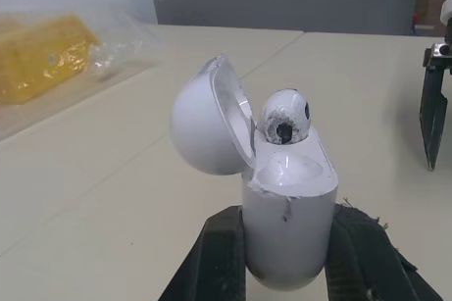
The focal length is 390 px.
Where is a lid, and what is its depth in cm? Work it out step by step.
Position in the image: (214, 126)
Edge pixels: (193, 80), (233, 174)
Apparent size = sqrt((233 - 193)**2 + (174 - 80)**2) = 102 px
True size ~ 2.0 cm
Distance from the camera = focal length * true size / apparent size = 390 * 2.0 / 102 = 7.6 cm
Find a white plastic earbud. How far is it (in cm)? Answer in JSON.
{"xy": [285, 117], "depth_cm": 7.9}
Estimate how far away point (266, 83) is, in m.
0.444
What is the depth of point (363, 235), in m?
0.075
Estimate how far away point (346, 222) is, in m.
0.080
